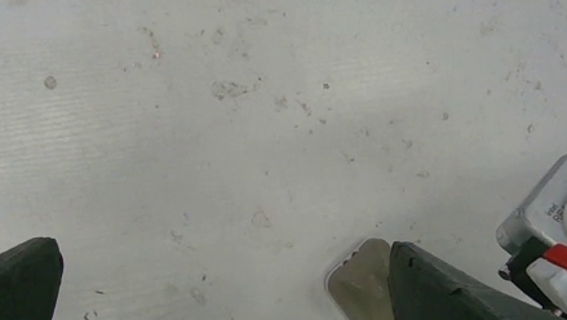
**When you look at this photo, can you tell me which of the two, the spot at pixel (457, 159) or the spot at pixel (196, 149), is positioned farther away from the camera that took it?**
the spot at pixel (457, 159)

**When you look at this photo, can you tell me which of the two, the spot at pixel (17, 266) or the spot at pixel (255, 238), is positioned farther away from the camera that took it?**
the spot at pixel (255, 238)

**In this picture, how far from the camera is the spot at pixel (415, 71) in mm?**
approximately 392 millimetres

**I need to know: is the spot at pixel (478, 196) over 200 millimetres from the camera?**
yep

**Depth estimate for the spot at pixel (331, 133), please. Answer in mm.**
approximately 362 millimetres

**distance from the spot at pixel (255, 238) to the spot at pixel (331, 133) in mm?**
approximately 84 millimetres

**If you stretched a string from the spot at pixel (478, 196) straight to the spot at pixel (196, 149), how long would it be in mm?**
approximately 209 millimetres

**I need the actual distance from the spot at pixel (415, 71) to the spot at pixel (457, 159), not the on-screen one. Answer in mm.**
approximately 69 millimetres

